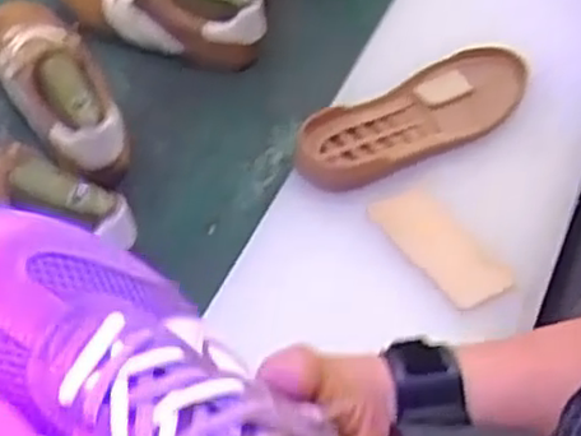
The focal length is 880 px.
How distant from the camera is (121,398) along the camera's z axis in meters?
0.316

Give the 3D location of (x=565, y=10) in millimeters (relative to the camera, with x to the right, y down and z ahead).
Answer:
(369, -278, 1187)

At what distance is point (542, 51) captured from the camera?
1.197 m

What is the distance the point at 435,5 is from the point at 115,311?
801 mm

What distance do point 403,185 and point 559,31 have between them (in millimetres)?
510

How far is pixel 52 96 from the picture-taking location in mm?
826

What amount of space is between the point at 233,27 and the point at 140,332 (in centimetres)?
64.2

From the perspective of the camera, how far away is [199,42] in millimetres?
942

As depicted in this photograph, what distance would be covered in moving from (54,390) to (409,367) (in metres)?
0.195

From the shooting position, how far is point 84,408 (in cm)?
31.1

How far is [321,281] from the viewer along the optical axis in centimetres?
76.4

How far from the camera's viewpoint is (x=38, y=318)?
316mm

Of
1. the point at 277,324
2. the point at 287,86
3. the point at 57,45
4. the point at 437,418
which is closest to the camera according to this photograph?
the point at 437,418

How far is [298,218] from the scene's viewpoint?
76.3 centimetres

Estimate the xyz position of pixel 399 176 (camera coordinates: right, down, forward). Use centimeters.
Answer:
(10.0, -3.8, 81.0)

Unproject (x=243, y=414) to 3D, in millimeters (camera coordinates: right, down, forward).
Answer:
(-17, 74, 326)

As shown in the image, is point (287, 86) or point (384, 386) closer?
point (384, 386)

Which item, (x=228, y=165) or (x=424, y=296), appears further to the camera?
(x=228, y=165)

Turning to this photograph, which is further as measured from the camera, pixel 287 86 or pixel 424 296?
pixel 287 86

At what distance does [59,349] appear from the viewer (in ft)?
1.035

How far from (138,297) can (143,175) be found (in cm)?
55.5

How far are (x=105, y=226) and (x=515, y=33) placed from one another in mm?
680

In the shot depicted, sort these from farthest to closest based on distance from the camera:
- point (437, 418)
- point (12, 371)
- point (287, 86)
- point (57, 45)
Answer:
1. point (287, 86)
2. point (57, 45)
3. point (437, 418)
4. point (12, 371)
